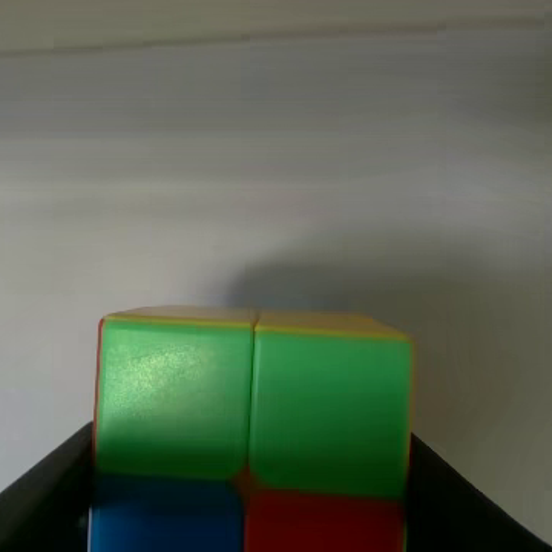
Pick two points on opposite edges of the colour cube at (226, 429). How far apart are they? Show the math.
Physical size ~ 5.0 cm
Edges: (94, 429), (408, 429)
Size in pixels = 408 - 94 = 314 px
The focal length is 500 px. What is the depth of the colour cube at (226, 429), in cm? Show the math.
Distance from the camera = focal length * physical size / size in pixels = 500 * 5.0 / 314 = 8.0 cm
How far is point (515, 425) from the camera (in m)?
0.141
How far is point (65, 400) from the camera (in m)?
0.160
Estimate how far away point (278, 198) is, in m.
0.173
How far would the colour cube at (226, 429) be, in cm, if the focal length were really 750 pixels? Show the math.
Distance from the camera = focal length * physical size / size in pixels = 750 * 5.0 / 314 = 11.9 cm
